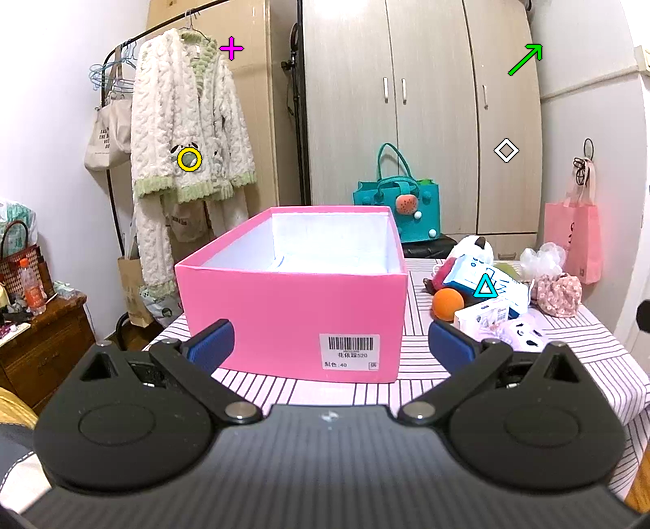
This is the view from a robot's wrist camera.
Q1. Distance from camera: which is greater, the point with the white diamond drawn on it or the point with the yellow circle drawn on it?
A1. the point with the white diamond drawn on it

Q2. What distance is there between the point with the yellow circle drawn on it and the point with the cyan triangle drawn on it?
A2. approx. 36 inches

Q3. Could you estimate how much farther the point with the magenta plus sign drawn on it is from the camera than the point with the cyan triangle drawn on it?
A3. approx. 30 inches

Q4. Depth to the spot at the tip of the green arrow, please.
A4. approx. 36 inches

